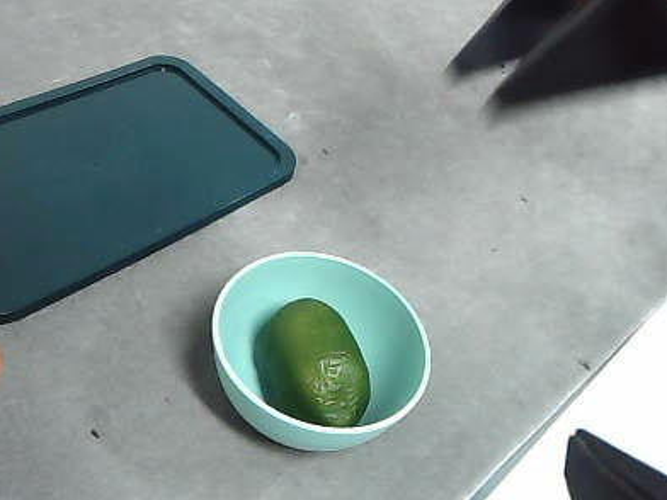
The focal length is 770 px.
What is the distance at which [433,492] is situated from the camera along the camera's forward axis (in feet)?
1.407

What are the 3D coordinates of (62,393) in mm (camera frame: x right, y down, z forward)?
(-147, 78, 409)

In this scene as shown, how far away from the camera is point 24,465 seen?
0.376 metres

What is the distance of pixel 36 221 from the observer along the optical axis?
1.588 ft

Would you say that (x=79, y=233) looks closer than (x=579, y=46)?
No

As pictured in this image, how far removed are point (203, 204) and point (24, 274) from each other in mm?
132

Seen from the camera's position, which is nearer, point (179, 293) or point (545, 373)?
point (179, 293)

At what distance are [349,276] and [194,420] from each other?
0.125 m

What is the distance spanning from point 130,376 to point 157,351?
0.94 inches

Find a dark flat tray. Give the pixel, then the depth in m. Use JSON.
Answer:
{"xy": [75, 179], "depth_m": 0.518}

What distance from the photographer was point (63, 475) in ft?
1.242

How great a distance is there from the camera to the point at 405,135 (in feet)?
2.146

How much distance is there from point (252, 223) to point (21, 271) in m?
0.158

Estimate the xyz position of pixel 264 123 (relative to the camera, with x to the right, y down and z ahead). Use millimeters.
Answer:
(-55, -102, 620)

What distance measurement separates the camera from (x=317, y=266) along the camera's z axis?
0.461 metres

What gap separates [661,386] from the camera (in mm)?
571

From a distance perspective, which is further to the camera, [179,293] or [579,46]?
[179,293]

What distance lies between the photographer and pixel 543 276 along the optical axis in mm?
575
